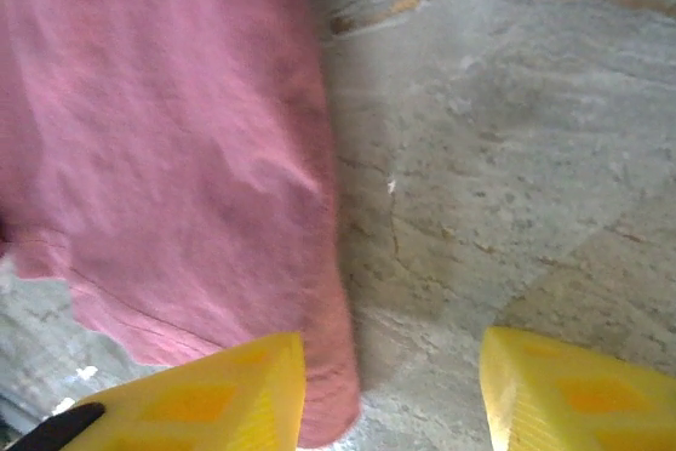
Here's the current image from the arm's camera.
How far above or below the gripper's pointing line does the maroon cloth seen at (167, 163) sit in the in-hand camera? [cm] Format: JSON Positive means up. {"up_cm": 2.5}
The maroon cloth seen at (167, 163) sits on which side of the fingers, left or right? Format: JSON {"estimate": "left"}
What distance is the maroon cloth seen at (167, 163) from the camera at? [cm] Format: JSON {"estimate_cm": 11.4}
